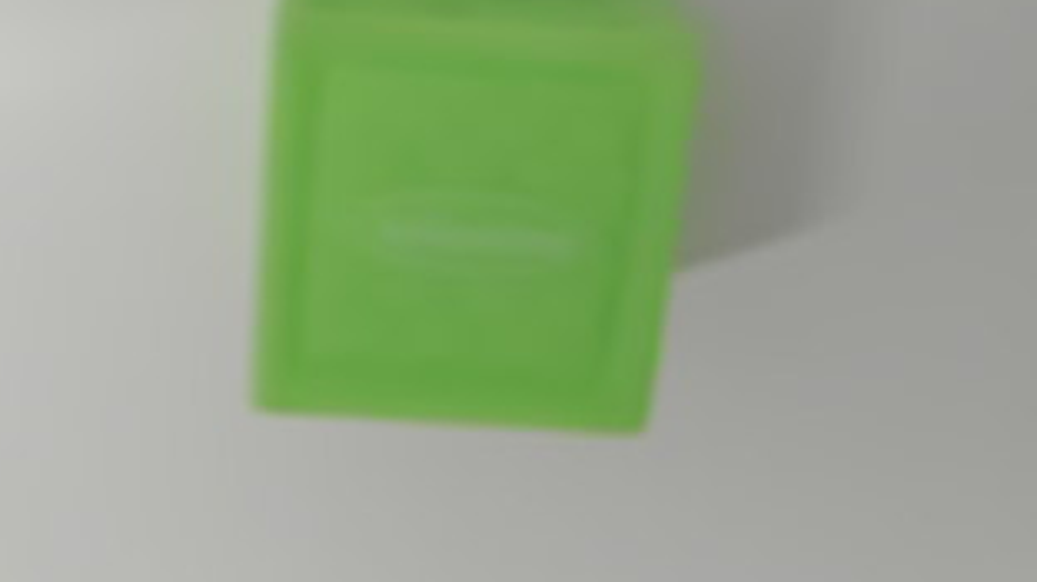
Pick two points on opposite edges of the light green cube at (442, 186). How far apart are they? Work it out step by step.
Physical size ≈ 5.1 cm
Edges: (271, 176), (679, 202)
Apparent size = √((679 − 271)² + (202 − 176)²) = 409 px
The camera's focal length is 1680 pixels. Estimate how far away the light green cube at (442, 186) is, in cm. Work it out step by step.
Distance from the camera = focal length × physical size ÷ apparent size = 1680 × 5.1 ÷ 409 = 20.9 cm
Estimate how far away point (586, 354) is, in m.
0.217
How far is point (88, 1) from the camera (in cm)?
25.7
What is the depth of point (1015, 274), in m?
0.270
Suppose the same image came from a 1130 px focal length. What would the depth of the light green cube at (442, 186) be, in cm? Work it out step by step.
Distance from the camera = focal length × physical size ÷ apparent size = 1130 × 5.1 ÷ 409 = 14.1 cm
